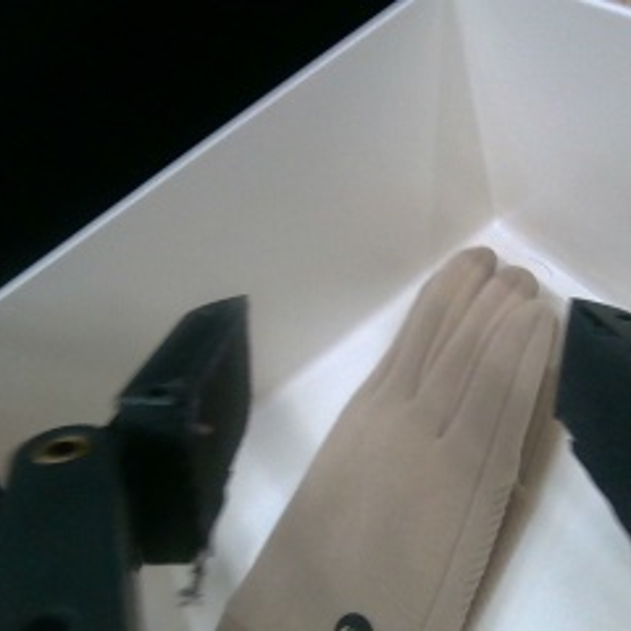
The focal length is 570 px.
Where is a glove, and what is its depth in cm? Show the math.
Pixel: (437, 445)
Edge pixels: (335, 428), (500, 526)
Apparent size = √((500 - 335)² + (526 - 428)²) = 192 px
Real size ≈ 7.9 cm
Distance = focal length · real size / apparent size = 570 · 7.9 / 192 = 23.5 cm
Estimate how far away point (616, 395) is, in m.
0.084
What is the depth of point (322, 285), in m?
0.276
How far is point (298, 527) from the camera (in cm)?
23.7
